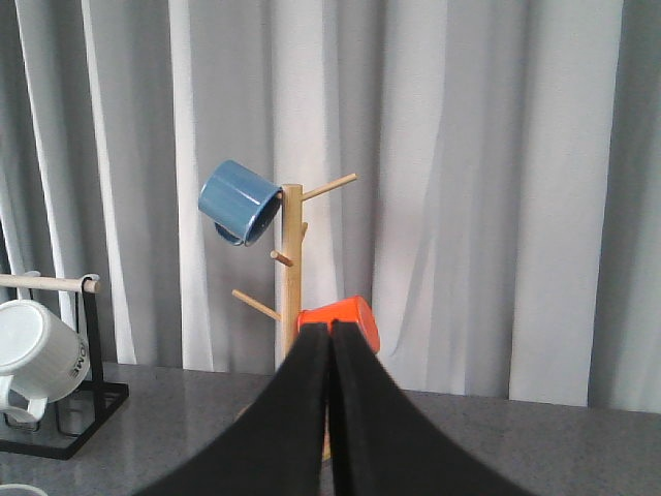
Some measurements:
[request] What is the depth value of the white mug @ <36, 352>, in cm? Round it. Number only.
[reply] 51
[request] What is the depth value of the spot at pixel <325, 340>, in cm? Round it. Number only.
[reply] 10
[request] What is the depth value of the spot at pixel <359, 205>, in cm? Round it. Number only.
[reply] 66
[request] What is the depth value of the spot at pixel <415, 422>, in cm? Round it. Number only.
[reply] 7
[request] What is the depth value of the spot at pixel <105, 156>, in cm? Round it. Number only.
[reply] 68
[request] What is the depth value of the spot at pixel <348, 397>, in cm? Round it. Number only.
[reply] 8
